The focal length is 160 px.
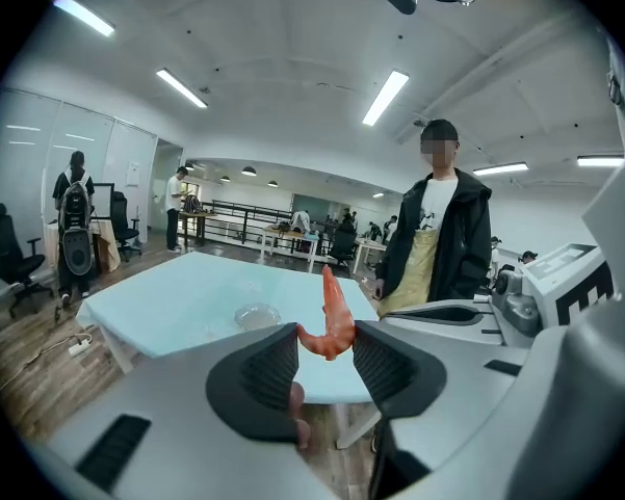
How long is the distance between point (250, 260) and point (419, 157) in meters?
4.51

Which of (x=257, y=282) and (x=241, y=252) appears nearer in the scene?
(x=257, y=282)

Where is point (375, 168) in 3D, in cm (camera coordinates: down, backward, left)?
(-183.5, -314.1, -141.2)

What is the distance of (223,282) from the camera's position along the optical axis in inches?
27.57

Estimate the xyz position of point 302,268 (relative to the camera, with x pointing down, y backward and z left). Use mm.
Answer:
(352, -2927, 196)

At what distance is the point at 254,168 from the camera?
4.84 metres

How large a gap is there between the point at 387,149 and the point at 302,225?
2.65m

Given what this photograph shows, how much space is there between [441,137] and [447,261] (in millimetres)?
559

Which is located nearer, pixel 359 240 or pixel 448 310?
pixel 448 310

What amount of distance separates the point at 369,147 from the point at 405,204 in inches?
124.52

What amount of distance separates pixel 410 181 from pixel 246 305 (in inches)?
164.55

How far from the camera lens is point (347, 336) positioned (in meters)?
0.10

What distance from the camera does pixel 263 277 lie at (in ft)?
2.79

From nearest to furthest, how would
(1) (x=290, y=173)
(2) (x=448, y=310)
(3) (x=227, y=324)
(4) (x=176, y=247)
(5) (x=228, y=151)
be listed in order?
(2) (x=448, y=310) → (3) (x=227, y=324) → (4) (x=176, y=247) → (5) (x=228, y=151) → (1) (x=290, y=173)

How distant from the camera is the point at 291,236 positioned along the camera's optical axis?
247.7cm

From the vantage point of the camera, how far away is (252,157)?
9.956 ft

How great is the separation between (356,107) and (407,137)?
125.6 centimetres

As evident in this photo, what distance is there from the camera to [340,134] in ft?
9.43

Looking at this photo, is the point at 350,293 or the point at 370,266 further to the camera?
the point at 370,266

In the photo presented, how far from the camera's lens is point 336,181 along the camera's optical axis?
493.4 cm

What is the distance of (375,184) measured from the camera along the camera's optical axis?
3258 mm

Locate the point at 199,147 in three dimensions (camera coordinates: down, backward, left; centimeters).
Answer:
(-239.5, -285.8, 267.7)

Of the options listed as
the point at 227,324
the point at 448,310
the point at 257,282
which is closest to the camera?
the point at 448,310
